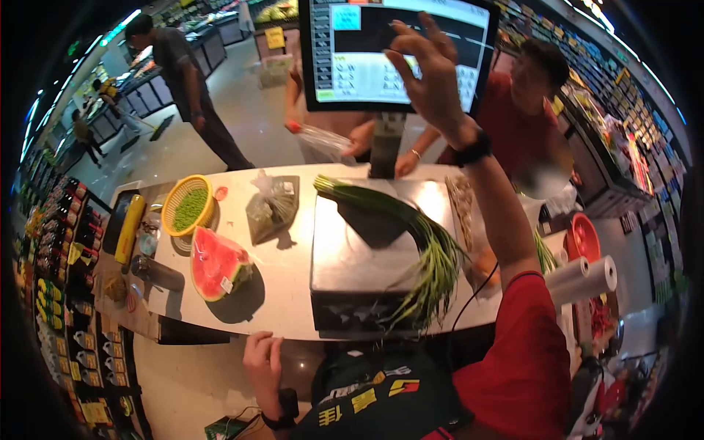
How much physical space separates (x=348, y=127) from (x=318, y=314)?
649mm

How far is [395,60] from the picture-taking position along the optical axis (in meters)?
0.206

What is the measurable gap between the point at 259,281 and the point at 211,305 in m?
0.198

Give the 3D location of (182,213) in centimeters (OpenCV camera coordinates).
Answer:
(-66.0, -4.4, 67.7)

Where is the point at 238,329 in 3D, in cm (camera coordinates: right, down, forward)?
(-35.5, 31.5, 56.3)

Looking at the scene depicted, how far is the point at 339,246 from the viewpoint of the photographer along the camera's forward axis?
50.6 centimetres

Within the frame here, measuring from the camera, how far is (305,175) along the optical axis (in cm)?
78.3

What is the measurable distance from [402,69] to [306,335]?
0.636 meters

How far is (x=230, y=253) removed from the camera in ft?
1.730

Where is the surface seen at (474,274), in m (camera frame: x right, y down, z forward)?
(0.370, 0.155, 0.621)

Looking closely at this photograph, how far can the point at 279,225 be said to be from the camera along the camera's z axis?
0.666m

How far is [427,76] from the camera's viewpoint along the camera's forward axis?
0.195m

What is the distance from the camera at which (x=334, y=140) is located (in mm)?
798

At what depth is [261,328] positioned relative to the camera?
571 mm

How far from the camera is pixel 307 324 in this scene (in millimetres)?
582
